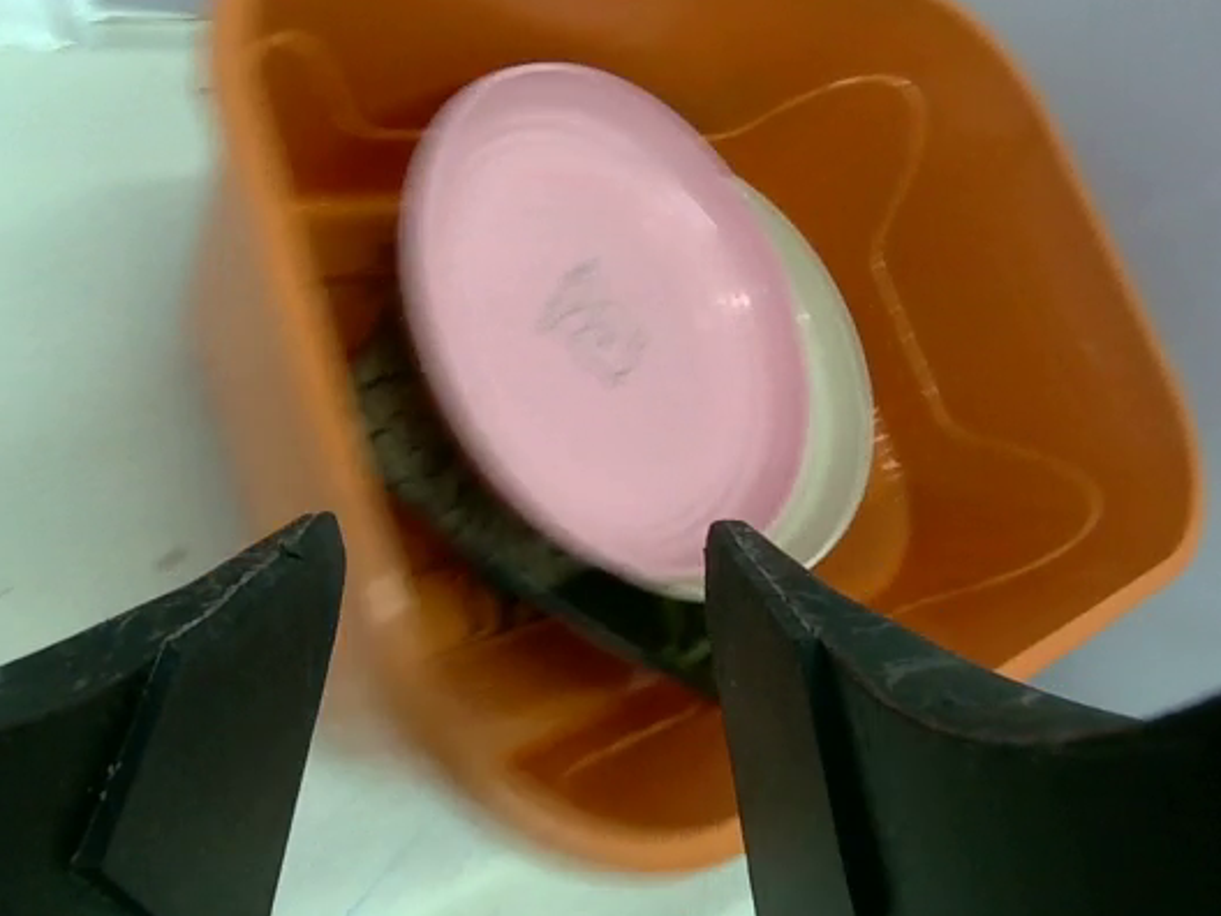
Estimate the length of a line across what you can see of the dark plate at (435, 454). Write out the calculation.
Real size ~ 17.6 cm
Edges: (352, 370), (705, 697)
Size in pixels = sqrt((705 - 352)**2 + (697 - 370)**2) = 481 px
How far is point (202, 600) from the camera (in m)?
0.105
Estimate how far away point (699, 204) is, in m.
0.379
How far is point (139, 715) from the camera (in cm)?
8.2
